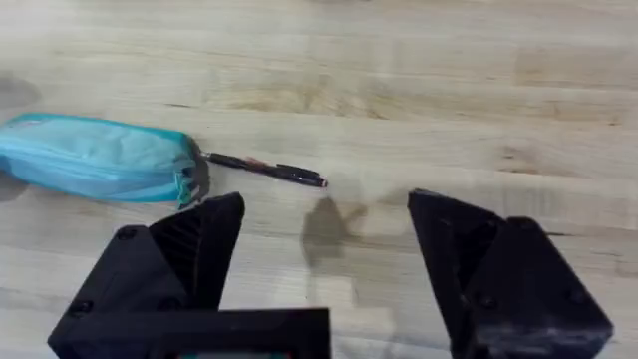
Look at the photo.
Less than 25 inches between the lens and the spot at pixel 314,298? Yes.
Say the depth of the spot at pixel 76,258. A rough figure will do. About 16 inches.
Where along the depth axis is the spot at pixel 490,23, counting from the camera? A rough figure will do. About 15 inches.
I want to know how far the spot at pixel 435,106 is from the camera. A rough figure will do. About 15 inches.
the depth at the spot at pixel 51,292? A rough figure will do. About 16 inches.
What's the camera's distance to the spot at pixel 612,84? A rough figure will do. About 14 inches.
